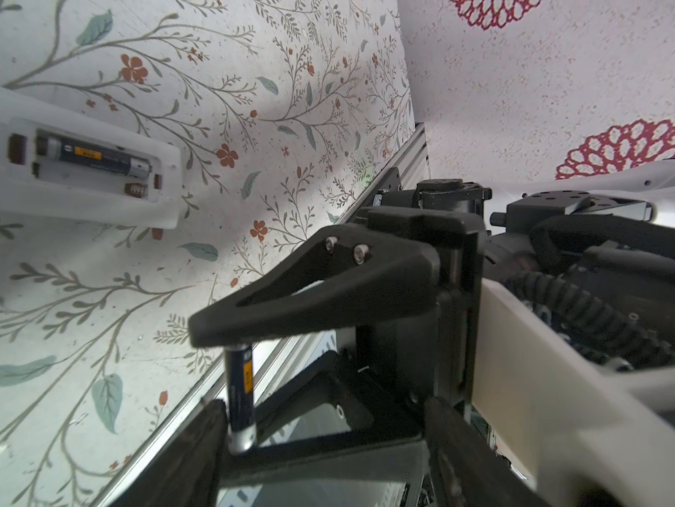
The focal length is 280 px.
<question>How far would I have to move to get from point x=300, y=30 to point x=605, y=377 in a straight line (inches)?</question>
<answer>I'd say 13.6 in.</answer>
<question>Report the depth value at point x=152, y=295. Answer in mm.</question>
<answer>Somewhere near 181 mm.</answer>
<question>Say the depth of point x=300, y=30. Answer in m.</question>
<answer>The camera is 0.291 m from point x=300, y=30.</answer>
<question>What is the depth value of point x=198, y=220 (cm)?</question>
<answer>Looks like 20.6 cm.</answer>
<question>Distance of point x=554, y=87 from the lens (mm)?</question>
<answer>The depth is 515 mm.</answer>
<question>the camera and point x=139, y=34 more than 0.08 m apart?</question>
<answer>yes</answer>
